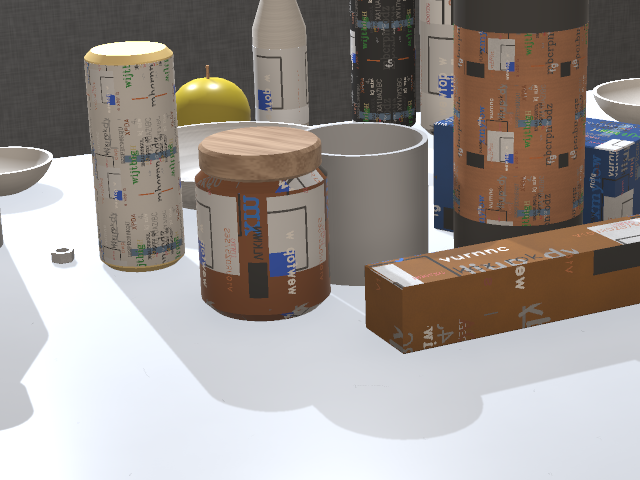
i need the depth for the nut at x=62, y=255
Give it in mm. Number only. -> 925
How far is it from the nut at x=62, y=255 over to the jar at x=263, y=223, in mm? Number only. -> 182
How far away does the jar at x=263, y=223 sit from the point where this was shot, in mm? Number only. -> 798
Need depth of the mug at x=374, y=195 from the camera. Give it in mm. Number only. -> 856
Looking at this photo, what's the depth of the can at x=135, y=155, in mm? Number only. -> 880
Along the viewing direction, how far away is the spot at pixel x=75, y=88, in mm? Number only. -> 3804
